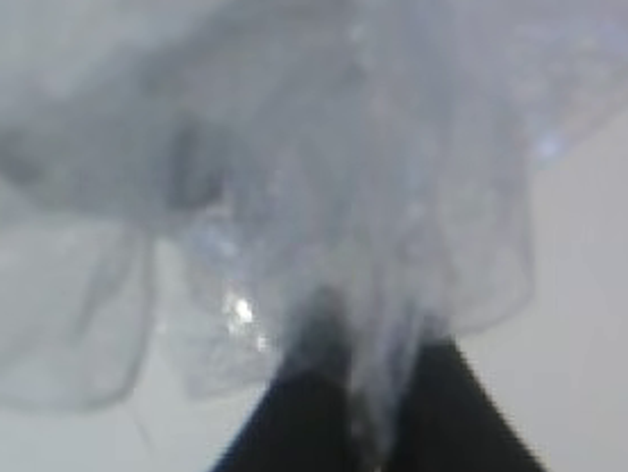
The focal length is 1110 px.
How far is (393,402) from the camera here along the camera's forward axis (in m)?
0.100

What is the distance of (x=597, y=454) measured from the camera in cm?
18.9

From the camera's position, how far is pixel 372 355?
108mm

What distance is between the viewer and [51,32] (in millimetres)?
144

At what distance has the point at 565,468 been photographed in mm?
191

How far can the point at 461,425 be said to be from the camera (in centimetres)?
9.5

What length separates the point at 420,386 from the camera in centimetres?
10.0

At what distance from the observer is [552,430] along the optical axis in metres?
0.186

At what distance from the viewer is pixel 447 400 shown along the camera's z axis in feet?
0.322
